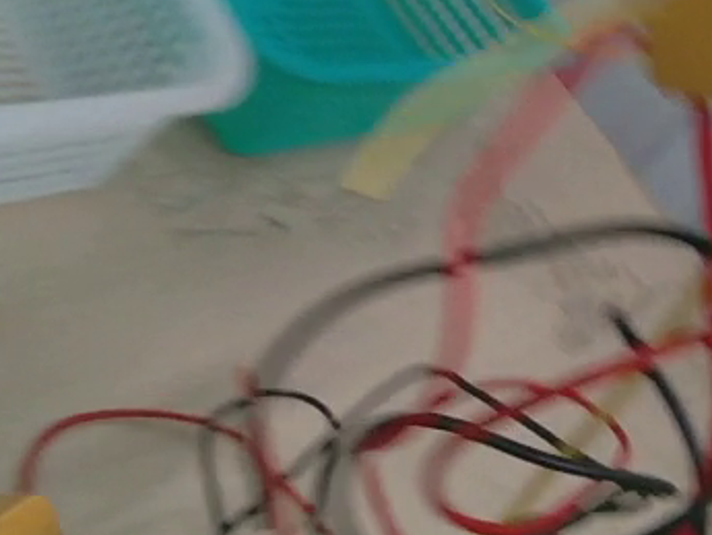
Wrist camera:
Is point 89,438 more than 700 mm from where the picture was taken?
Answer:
nope
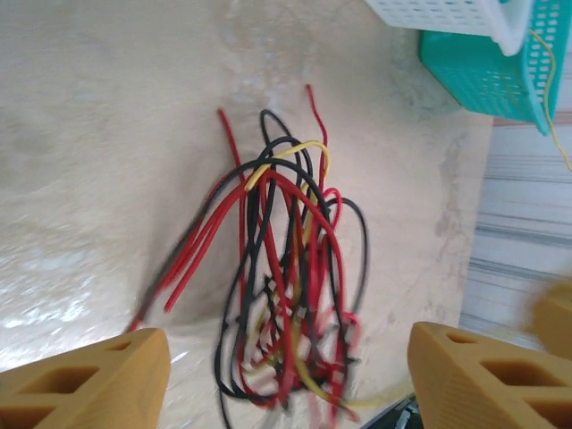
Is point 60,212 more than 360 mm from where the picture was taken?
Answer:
nope
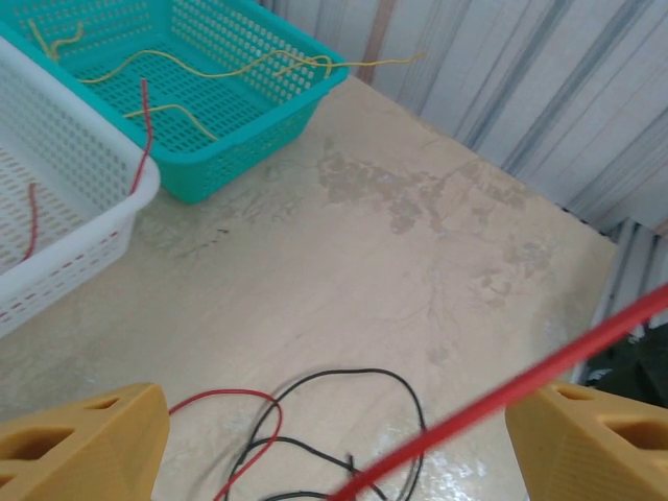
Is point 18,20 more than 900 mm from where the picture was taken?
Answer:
nope
